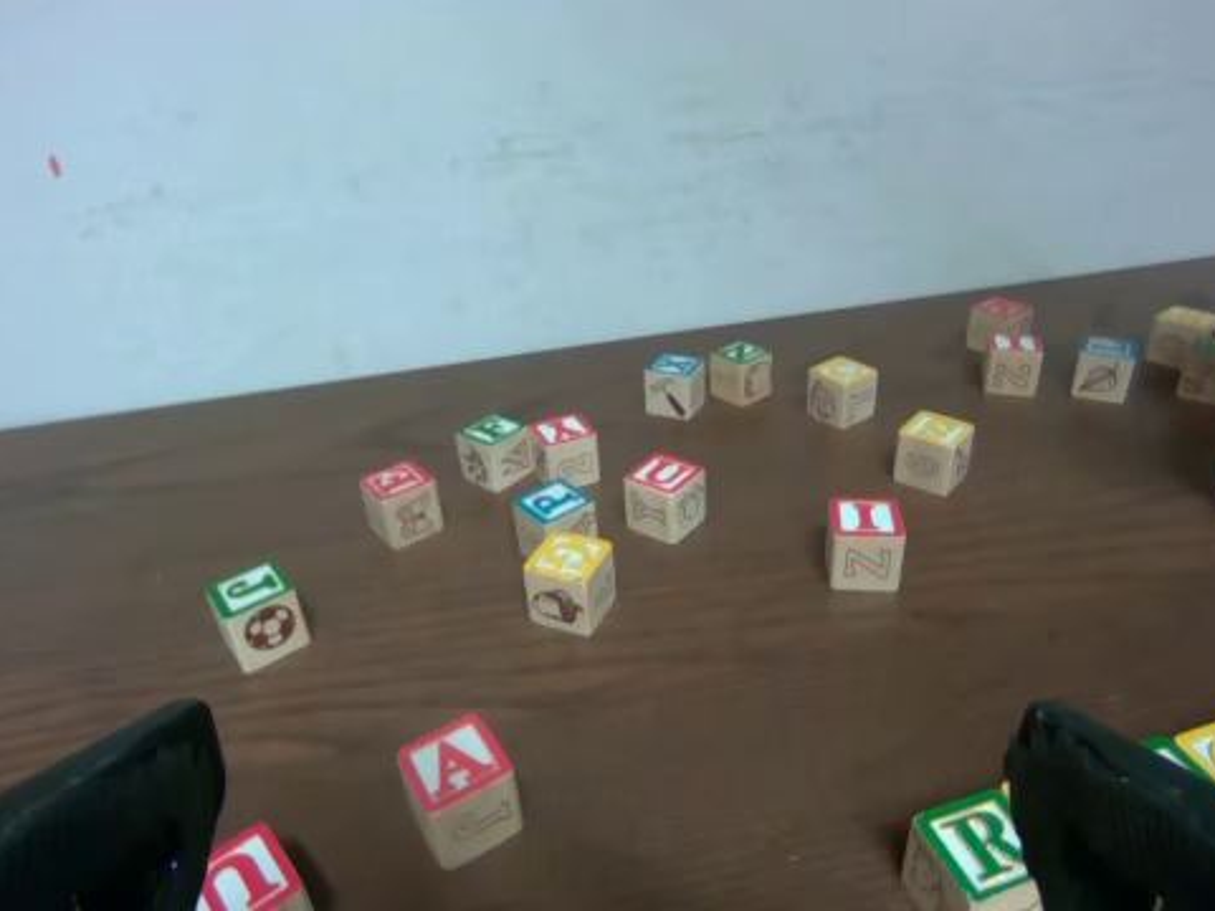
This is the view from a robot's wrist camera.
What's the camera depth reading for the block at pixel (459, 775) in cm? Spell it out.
Twenty-six centimetres.

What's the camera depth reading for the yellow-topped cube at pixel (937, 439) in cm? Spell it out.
Forty-two centimetres.

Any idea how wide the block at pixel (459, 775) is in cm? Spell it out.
Three centimetres.

